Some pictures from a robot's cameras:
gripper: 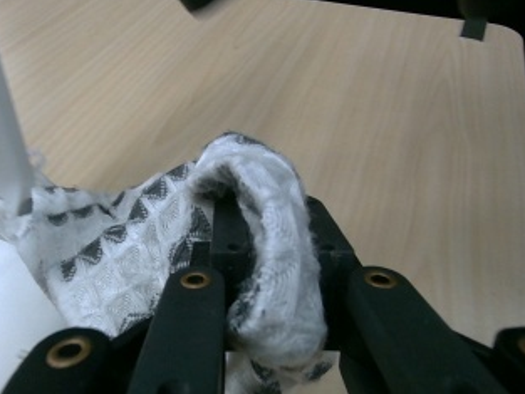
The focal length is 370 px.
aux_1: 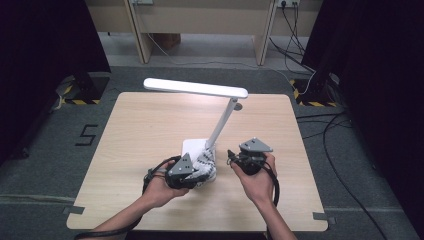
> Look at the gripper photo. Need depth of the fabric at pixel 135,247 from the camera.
approximately 0.121 m
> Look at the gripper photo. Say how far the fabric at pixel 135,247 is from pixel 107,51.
approximately 0.305 m
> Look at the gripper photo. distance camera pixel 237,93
approximately 0.310 m
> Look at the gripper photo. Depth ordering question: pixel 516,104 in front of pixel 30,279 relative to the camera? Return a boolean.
false
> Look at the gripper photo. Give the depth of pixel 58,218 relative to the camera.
approximately 0.155 m
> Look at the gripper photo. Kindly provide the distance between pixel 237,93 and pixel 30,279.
approximately 0.209 m
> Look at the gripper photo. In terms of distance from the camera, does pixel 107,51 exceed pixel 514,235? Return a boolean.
true
